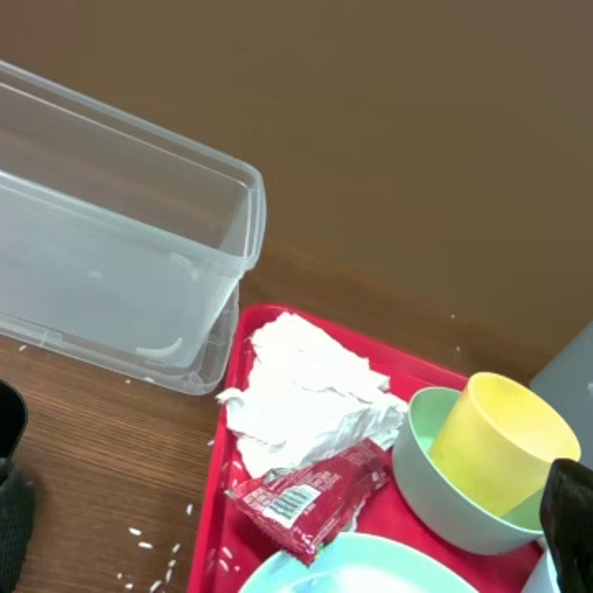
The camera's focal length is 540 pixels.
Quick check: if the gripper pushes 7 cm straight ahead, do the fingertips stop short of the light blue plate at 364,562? Yes.
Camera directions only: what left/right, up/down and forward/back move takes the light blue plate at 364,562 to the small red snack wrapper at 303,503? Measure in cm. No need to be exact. Left by 3 cm, then up by 3 cm, then back by 0 cm.
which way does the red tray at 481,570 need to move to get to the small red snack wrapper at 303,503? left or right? Left.
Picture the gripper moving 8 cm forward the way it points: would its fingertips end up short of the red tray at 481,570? Yes.
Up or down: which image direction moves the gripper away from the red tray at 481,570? Up.
